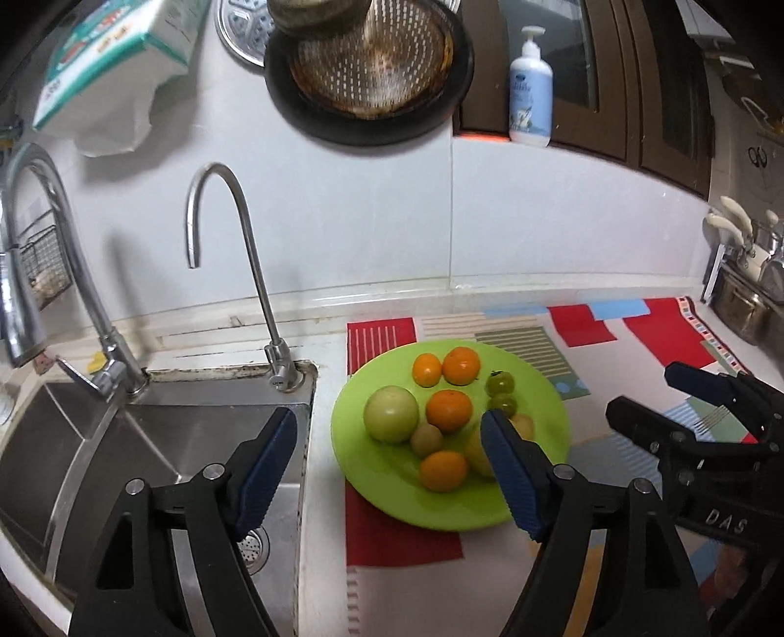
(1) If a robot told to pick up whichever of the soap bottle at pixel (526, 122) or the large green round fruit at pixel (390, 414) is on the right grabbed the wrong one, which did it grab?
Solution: the large green round fruit
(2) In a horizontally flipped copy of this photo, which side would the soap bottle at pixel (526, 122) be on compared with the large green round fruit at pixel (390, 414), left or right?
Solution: left
